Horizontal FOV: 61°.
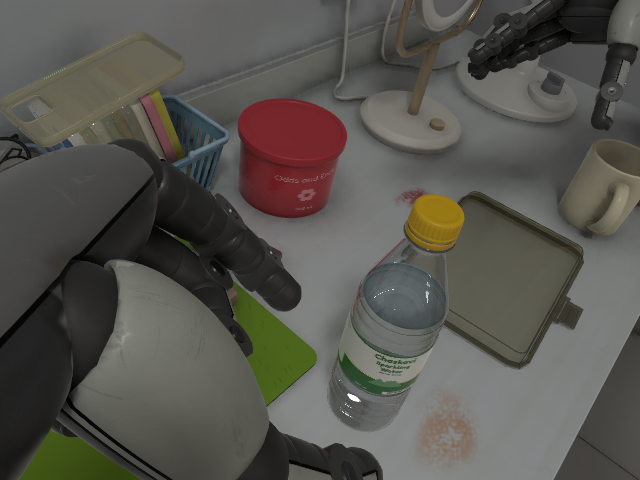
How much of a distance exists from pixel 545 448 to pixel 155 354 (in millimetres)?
472

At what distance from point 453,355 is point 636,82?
1168 mm

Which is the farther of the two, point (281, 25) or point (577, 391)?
point (281, 25)

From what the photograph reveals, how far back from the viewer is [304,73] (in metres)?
0.81

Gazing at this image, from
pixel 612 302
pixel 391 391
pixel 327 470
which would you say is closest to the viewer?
pixel 327 470

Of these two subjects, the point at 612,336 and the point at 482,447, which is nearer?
the point at 482,447

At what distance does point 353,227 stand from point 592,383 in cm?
28.7

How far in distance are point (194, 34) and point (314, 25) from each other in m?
0.22

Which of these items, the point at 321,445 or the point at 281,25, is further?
the point at 281,25

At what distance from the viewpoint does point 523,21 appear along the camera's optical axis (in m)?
0.40

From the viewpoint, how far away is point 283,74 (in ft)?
2.52

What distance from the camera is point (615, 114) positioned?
94.6 cm

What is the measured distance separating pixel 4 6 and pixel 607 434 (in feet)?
4.95

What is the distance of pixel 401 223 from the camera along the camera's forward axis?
25.40 inches

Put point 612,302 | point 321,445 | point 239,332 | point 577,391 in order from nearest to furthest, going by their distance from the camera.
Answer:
point 239,332, point 321,445, point 577,391, point 612,302

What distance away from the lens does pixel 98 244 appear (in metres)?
0.08

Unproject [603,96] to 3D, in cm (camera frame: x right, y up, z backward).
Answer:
(19.2, 9.7, -37.1)

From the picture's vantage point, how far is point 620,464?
4.329ft

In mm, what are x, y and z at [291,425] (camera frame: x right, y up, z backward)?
(-23, -149, -442)

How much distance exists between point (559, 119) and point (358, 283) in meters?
0.53

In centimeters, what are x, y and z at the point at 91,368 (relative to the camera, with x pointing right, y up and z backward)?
(-3.0, -1.7, -7.3)

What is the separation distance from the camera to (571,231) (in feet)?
2.25

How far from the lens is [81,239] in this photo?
0.08 meters
